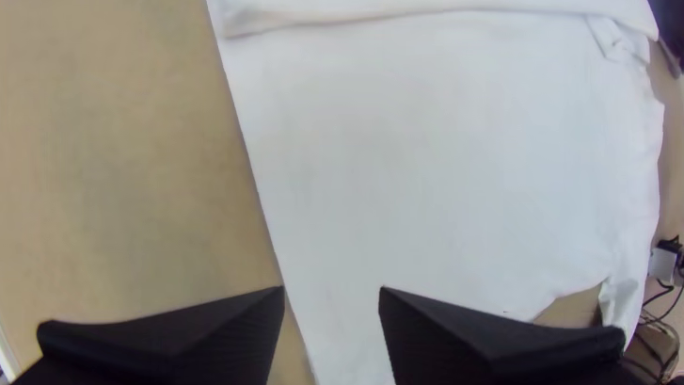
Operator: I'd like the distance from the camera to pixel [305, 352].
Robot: 22.1 cm
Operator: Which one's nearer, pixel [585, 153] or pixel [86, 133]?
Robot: pixel [86, 133]
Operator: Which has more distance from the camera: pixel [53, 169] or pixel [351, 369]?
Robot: pixel [351, 369]
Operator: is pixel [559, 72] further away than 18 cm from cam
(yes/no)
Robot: yes
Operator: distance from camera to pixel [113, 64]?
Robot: 16.6 cm
